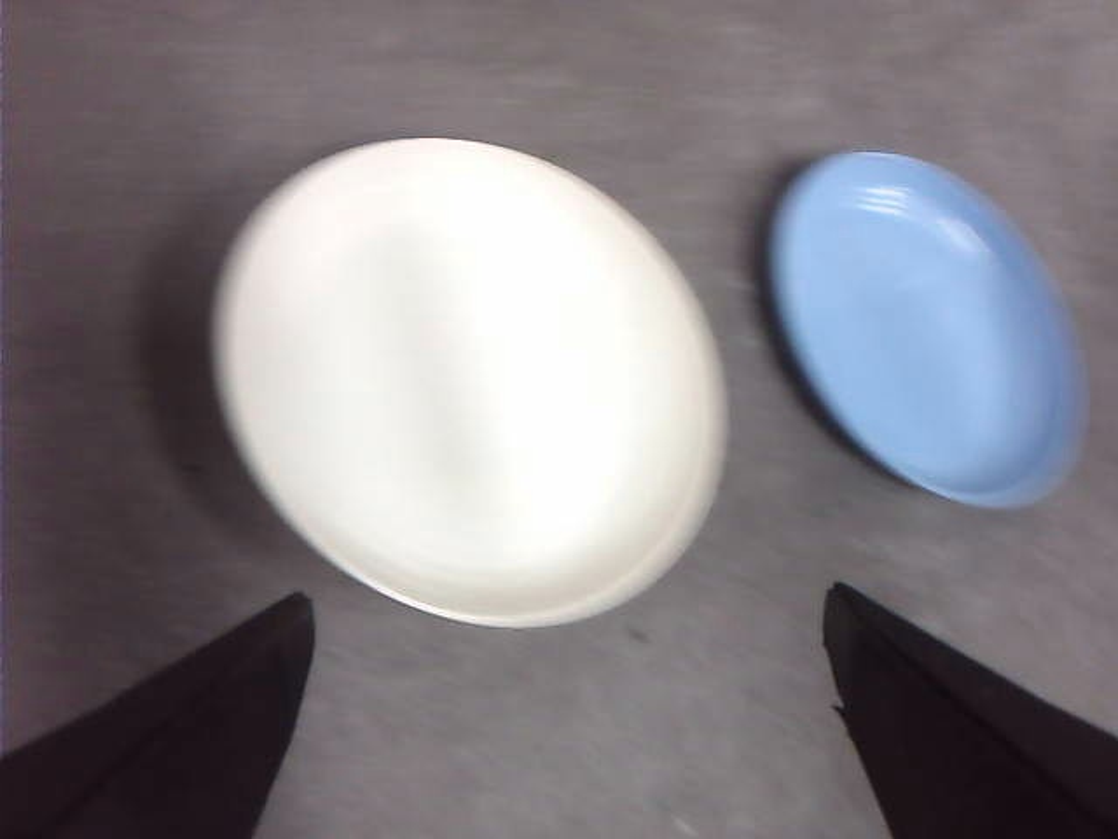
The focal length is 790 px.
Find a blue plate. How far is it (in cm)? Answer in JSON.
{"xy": [926, 322], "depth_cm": 45.4}
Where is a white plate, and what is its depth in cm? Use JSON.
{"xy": [472, 376], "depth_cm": 33.7}
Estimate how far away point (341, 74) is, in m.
0.359
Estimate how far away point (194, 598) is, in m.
0.274
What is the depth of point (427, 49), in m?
0.382
